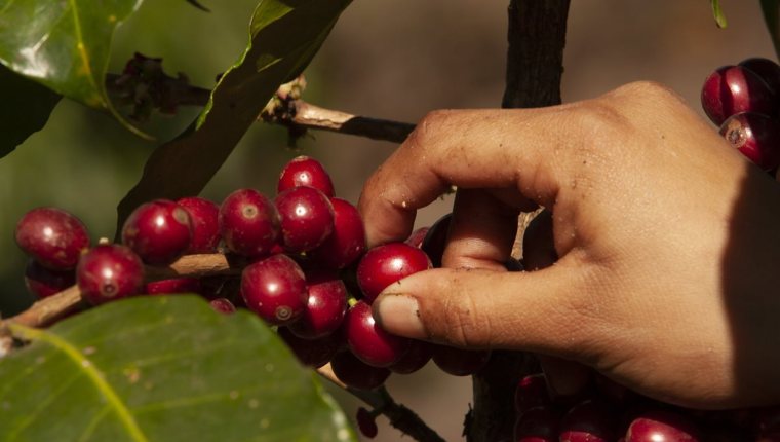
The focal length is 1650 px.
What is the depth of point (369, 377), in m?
0.44
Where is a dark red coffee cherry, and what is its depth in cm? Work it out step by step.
Position in the image: (52, 237)
Opposite edges: (16, 223), (83, 250)
Size in the image = √((83 - 16)² + (250 - 223)²) = 72 px
Actual size ≈ 1.6 cm
Depth = focal length · actual size / size in the image = 1650 · 1.6 / 72 = 36.7 cm
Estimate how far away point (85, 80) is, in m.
0.36
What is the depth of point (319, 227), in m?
0.40
